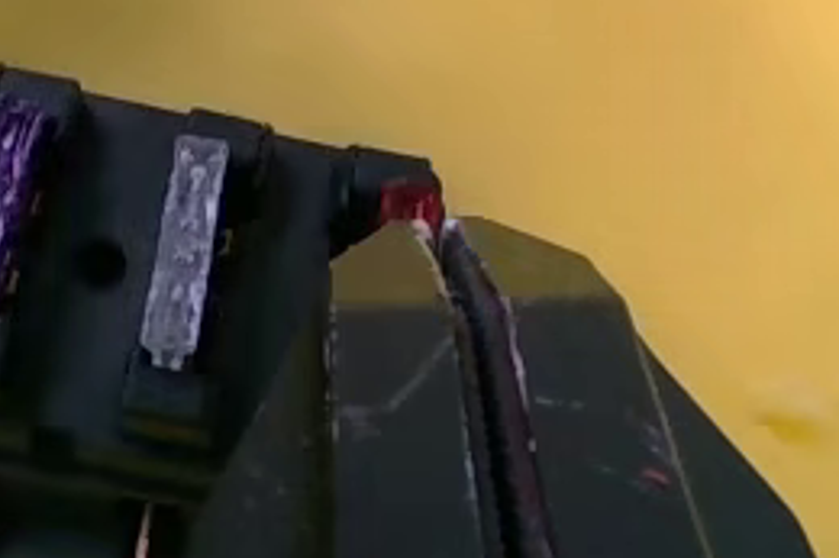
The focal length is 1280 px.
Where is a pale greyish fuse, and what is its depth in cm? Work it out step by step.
Pixel: (175, 311)
Opposite edges: (164, 365), (205, 140)
Apparent span = sqrt((205 - 164)**2 + (365 - 140)**2) = 229 px
True span ~ 2.2 cm
Depth = focal length * true span / apparent span = 1280 * 2.2 / 229 = 12.3 cm
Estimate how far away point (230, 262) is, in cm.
12.7
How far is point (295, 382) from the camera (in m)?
0.074
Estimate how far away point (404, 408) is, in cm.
6.8
